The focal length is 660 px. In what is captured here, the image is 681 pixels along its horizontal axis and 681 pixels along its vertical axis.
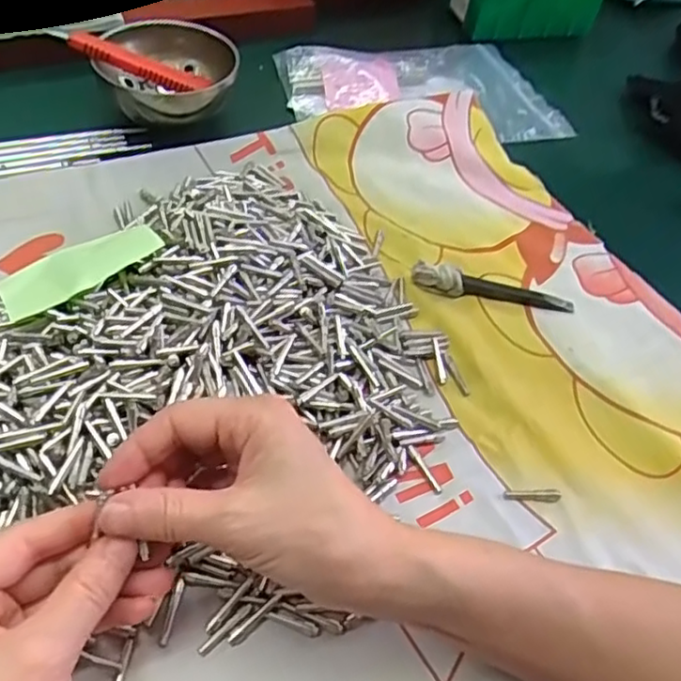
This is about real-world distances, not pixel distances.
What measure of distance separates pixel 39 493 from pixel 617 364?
1.094 ft

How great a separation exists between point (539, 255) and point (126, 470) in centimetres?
33.4

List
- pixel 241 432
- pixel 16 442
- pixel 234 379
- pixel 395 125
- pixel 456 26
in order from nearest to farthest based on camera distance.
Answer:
pixel 241 432 < pixel 16 442 < pixel 234 379 < pixel 395 125 < pixel 456 26

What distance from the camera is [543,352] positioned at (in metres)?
0.408

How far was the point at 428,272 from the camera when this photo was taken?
1.408ft

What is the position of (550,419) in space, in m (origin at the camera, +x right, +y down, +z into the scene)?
(0.118, 0.045, 0.373)

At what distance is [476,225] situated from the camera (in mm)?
481

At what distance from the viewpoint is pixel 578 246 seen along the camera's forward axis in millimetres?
479

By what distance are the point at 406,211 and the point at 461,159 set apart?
0.262 feet

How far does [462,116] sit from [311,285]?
23.0 cm

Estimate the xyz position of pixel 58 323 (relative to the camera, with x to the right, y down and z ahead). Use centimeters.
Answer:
(-15.4, -0.9, 35.3)

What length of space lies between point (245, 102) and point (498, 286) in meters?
0.283

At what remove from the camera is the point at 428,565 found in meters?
0.232

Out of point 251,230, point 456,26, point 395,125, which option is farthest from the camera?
point 456,26

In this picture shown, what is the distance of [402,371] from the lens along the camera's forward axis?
1.261 feet

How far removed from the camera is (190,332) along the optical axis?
1.148 ft

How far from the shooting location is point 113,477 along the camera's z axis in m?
0.243

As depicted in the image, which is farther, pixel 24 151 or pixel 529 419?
pixel 24 151

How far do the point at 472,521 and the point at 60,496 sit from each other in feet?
0.656

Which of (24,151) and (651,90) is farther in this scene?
(651,90)

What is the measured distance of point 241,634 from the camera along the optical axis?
0.278 meters

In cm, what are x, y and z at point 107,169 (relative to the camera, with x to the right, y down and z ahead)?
(-16.6, -12.1, 46.7)

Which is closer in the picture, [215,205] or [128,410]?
[128,410]
